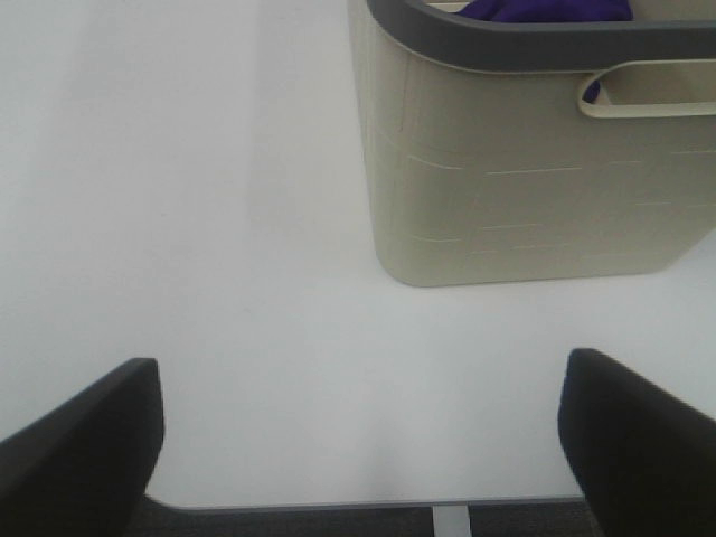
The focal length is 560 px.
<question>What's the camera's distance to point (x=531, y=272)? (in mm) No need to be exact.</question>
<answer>372 millimetres.</answer>
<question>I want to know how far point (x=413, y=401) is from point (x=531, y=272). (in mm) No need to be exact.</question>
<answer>117 millimetres.</answer>
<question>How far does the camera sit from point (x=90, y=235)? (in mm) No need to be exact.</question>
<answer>393 millimetres.</answer>
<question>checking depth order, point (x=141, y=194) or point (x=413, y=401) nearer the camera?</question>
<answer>Point (x=413, y=401).</answer>
